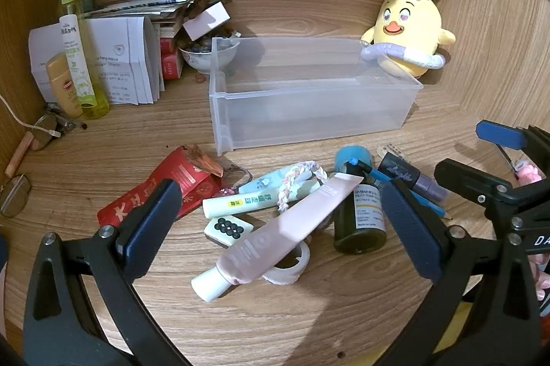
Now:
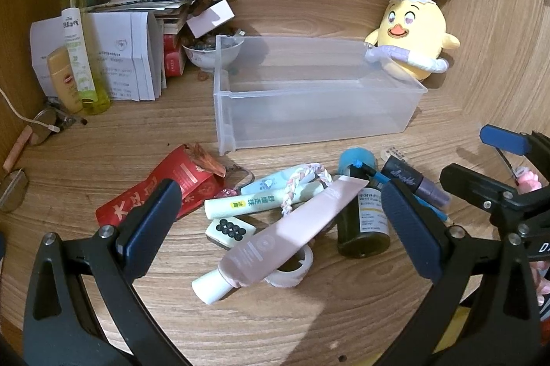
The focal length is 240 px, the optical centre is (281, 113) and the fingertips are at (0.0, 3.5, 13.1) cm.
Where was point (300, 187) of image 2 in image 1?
[297, 185]
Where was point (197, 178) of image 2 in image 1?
[195, 178]
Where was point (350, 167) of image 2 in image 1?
[346, 164]
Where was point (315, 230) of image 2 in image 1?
[311, 227]
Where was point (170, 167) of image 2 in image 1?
[169, 168]
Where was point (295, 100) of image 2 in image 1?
[293, 99]
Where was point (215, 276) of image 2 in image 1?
[213, 274]
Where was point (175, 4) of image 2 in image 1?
[170, 8]
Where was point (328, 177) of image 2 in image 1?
[324, 175]
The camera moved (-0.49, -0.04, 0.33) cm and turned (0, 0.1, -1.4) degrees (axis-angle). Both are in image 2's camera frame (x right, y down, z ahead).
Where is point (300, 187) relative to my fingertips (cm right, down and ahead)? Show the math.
In image 1: (297, 185)
Lens distortion: small
With the camera's turn undone = (297, 185) rotated by (0, -0.1, 1.4) degrees = (295, 185)
Parallax in x = 295 - 300 = -5 px, too small to triangulate
Depth ≈ 20.9 cm
Right of the camera ≈ 1.7 cm
Down from the camera ≈ 6.7 cm
Offset = (right, down, depth) - fingertips = (1.7, 6.7, 20.9) - (0.0, 3.5, 13.1) = (1.7, 3.2, 7.8) cm
Between the fingers? no
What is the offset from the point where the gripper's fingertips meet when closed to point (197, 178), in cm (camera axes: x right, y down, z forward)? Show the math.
In image 1: (195, 178)
Lens distortion: small
With the camera's turn undone = (195, 178) rotated by (0, -0.1, 1.4) degrees = (193, 176)
Parallax in x = 193 - 197 = -4 px, too small to triangulate
Depth ≈ 18.8 cm
Right of the camera ≈ -7.1 cm
Down from the camera ≈ 5.5 cm
Offset = (right, down, depth) - fingertips = (-7.1, 5.5, 18.8) - (0.0, 3.5, 13.1) = (-7.1, 2.0, 5.7) cm
Between the fingers? no
